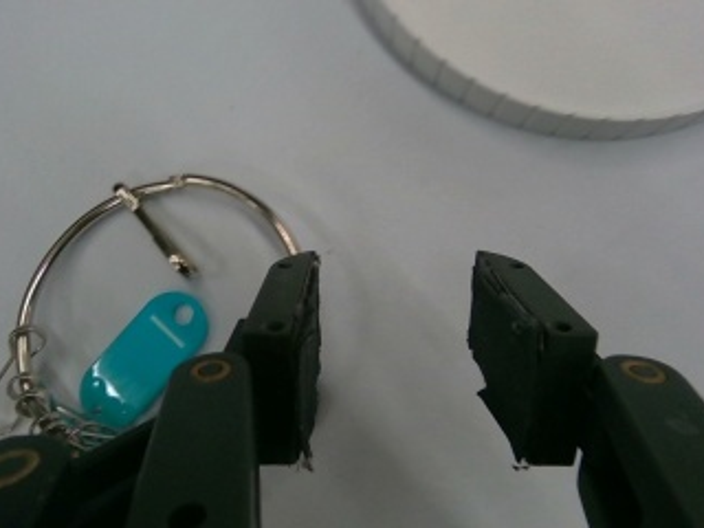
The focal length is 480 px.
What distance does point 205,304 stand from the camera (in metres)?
0.15

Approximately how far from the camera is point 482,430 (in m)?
0.15

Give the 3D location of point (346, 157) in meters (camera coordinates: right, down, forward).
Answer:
(-0.002, -0.034, 0.153)

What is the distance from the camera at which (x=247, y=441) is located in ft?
0.18

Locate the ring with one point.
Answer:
(155, 221)

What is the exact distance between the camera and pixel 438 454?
0.15 m

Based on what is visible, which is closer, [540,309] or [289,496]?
[540,309]

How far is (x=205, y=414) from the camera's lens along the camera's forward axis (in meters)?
0.06

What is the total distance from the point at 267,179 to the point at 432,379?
82 mm

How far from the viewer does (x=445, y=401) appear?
14.7 cm

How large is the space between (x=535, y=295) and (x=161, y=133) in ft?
0.42

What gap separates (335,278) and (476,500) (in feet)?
0.26

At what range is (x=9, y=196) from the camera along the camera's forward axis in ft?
0.51

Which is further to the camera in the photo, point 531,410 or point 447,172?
point 447,172

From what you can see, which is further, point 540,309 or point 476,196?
point 476,196

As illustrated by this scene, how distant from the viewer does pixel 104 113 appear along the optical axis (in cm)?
15.7

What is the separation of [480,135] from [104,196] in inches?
4.83

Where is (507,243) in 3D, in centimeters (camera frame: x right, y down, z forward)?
(4.9, -0.7, 14.9)
